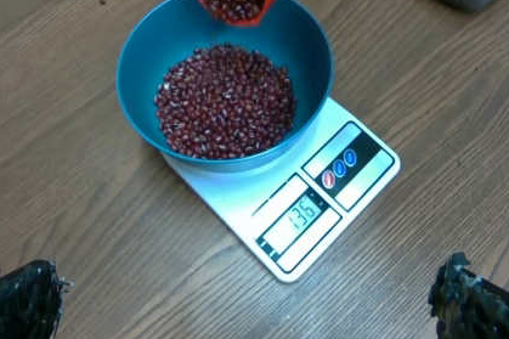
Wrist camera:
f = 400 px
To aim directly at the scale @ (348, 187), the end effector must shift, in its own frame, down.
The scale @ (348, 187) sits 0.261 meters from the gripper's fingertips.
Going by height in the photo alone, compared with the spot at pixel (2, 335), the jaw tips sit higher.
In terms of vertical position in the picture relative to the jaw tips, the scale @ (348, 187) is further up.
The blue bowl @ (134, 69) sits 0.265 meters from the gripper's fingertips.
